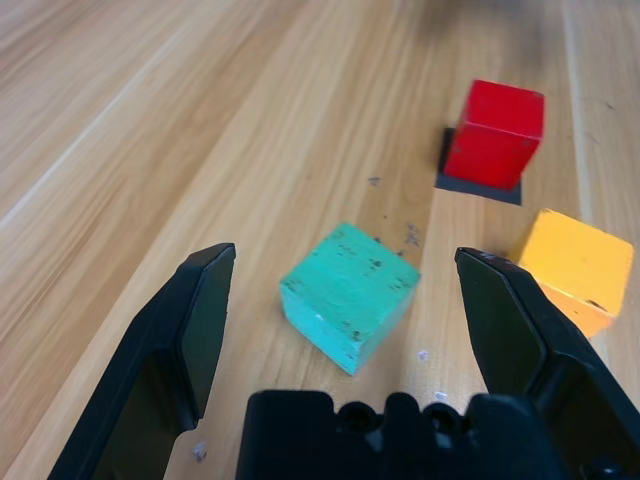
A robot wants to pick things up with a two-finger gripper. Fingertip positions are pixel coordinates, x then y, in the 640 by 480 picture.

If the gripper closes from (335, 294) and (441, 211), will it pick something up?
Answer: No

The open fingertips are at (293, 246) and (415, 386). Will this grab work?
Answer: Yes

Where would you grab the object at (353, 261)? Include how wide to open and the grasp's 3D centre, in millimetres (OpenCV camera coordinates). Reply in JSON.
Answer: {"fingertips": [[283, 266], [420, 362]], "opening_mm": 76, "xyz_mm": [12, 31, 178]}

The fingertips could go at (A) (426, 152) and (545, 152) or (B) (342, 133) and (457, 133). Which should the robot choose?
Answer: A

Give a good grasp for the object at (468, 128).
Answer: [[434, 135], [541, 161]]

